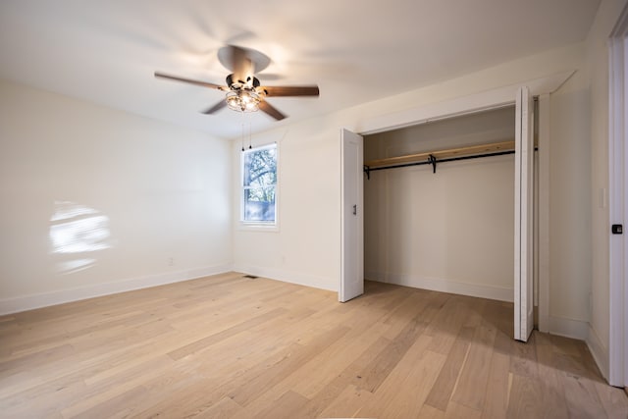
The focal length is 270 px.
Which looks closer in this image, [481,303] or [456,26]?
[456,26]

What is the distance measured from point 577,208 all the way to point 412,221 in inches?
73.6

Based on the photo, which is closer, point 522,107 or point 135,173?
point 522,107

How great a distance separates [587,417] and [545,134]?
7.01ft

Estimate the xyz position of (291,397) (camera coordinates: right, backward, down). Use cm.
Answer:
(-13, -158, 110)

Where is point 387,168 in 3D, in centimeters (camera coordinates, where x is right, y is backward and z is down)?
(113, -419, -64)

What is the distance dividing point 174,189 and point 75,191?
126cm

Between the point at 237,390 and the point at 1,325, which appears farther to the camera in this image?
the point at 1,325

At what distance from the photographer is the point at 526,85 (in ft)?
8.26

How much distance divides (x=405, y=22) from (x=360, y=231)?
2.33 meters

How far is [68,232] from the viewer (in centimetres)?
340

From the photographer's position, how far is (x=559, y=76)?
93.7 inches

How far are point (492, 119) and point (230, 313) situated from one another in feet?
12.9

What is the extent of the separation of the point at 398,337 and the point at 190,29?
306 cm

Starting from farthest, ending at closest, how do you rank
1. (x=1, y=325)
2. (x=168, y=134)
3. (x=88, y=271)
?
(x=168, y=134), (x=88, y=271), (x=1, y=325)

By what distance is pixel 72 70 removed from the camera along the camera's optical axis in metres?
2.76

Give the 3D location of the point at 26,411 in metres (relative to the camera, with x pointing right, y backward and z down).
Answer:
(-1.58, -1.48, 1.11)

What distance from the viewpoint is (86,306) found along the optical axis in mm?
3203

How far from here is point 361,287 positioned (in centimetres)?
364

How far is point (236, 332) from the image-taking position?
8.16 feet

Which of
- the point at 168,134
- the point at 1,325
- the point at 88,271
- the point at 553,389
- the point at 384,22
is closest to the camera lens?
the point at 553,389

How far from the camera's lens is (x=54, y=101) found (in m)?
3.32

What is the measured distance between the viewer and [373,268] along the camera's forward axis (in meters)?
4.37
